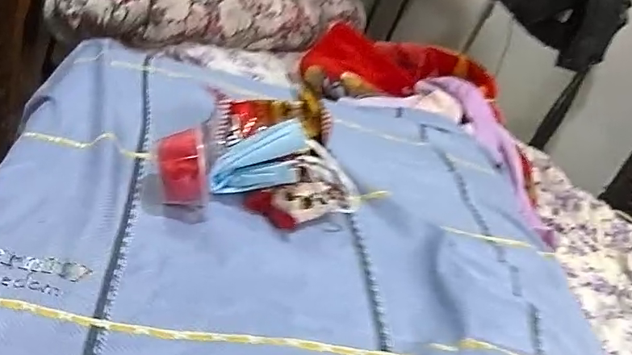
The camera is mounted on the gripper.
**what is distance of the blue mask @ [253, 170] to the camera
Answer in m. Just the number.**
0.339

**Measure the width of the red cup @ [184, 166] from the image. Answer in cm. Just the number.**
3.2

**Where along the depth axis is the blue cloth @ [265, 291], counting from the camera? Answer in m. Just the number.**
0.300

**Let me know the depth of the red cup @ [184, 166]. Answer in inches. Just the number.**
12.1

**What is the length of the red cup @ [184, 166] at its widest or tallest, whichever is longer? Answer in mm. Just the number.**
50

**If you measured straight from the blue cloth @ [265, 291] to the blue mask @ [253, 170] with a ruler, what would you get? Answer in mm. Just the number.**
89

